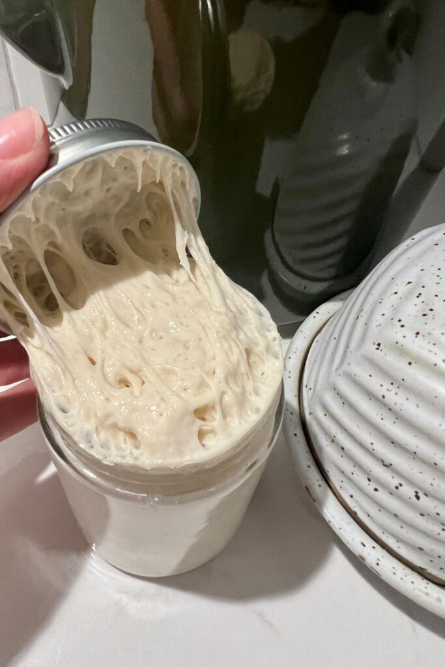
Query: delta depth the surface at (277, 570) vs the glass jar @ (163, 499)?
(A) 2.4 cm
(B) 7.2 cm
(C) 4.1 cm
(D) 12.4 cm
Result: B
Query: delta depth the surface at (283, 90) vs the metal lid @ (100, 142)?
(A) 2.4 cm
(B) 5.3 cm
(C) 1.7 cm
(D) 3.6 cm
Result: B
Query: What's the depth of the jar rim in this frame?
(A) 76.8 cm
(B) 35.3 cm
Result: B
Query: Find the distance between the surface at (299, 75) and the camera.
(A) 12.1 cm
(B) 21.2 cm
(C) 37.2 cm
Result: C
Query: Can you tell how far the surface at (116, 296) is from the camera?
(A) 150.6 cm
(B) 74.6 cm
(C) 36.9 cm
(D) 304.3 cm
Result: C
